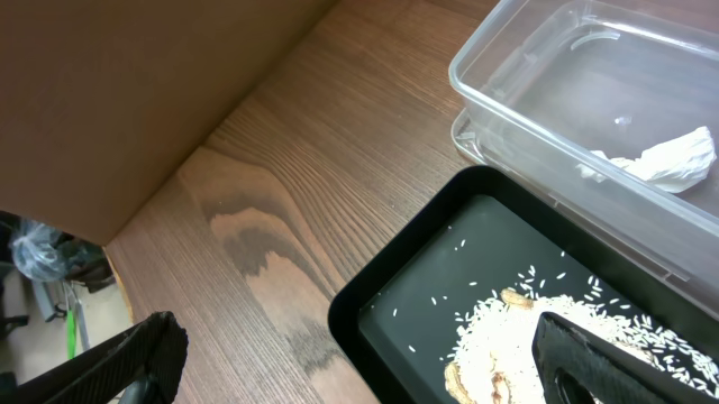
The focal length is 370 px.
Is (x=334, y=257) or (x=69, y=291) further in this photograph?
(x=69, y=291)

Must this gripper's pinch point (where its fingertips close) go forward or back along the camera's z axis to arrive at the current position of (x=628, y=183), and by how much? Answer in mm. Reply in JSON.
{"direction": "forward", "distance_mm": 106}

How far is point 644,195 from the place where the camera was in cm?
19.7

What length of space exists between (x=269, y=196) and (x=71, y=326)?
170.9 centimetres

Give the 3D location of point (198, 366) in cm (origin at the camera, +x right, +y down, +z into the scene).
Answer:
(-16.8, 17.0, 37.7)

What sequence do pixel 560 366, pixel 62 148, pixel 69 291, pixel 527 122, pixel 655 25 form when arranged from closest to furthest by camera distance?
1. pixel 560 366
2. pixel 527 122
3. pixel 655 25
4. pixel 62 148
5. pixel 69 291

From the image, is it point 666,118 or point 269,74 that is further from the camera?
point 269,74

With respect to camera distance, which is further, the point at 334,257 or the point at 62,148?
the point at 62,148

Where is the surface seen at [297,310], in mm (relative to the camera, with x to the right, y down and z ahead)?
(-61, 105, 356)

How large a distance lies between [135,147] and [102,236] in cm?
13.8

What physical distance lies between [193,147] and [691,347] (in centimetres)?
54.8

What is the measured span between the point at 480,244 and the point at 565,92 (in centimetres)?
16.3

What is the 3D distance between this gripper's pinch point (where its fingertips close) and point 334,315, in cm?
21.2

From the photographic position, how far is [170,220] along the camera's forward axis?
472 millimetres

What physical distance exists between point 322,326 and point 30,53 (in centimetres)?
38.4

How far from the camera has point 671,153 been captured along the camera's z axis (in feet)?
0.814

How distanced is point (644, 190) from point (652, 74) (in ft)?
0.585

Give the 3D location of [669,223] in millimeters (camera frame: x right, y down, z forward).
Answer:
(176, 12, 205)

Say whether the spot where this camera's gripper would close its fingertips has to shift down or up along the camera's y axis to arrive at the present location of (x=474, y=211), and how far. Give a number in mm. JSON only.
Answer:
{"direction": "up", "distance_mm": 26}

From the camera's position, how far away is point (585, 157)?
0.695ft

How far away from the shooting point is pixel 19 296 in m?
1.796

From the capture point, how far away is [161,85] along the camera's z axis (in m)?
0.436

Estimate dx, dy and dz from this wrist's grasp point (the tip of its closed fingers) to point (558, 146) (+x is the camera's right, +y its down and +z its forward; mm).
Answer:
(122, -68, 126)

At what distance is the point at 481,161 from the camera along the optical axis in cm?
33.8

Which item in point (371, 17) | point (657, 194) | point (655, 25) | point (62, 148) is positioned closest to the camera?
point (657, 194)

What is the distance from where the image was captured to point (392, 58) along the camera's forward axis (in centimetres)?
43.1

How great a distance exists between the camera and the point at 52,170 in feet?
1.349
